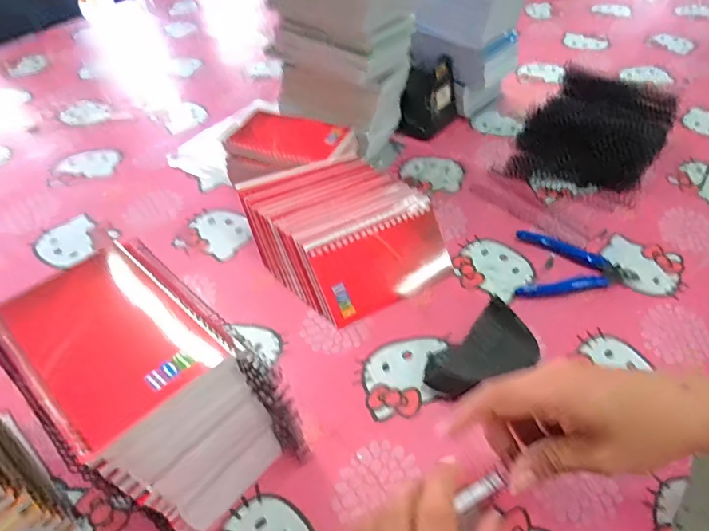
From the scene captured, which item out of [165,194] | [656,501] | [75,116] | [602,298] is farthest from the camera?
[75,116]

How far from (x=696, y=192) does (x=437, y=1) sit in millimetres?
393

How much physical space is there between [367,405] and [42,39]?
0.979m

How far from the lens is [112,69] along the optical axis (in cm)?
84.1

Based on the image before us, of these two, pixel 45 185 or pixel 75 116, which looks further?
pixel 75 116

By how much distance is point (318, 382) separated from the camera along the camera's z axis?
41.5cm

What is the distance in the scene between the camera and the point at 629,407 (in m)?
0.233

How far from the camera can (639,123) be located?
557mm

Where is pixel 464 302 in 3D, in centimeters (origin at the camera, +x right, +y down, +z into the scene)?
(10.6, 3.6, 45.3)

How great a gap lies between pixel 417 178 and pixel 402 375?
0.271 m

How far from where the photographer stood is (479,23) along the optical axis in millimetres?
564

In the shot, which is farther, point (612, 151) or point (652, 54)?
point (652, 54)

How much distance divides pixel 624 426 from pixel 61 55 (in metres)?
1.032

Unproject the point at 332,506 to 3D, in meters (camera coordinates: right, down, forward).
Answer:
(-0.015, 0.173, 0.348)

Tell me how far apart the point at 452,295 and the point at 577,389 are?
22.5 cm

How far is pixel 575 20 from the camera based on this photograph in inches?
34.23

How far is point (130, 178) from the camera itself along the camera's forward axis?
0.635 m

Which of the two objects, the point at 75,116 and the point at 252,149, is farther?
the point at 75,116

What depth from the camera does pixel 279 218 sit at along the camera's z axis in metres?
0.466

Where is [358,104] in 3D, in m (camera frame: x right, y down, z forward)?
(0.007, -0.182, 0.546)

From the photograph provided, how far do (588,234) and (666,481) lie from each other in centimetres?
26.0

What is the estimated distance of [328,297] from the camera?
1.456 ft

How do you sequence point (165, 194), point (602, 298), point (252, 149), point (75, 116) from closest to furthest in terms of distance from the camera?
point (602, 298)
point (252, 149)
point (165, 194)
point (75, 116)
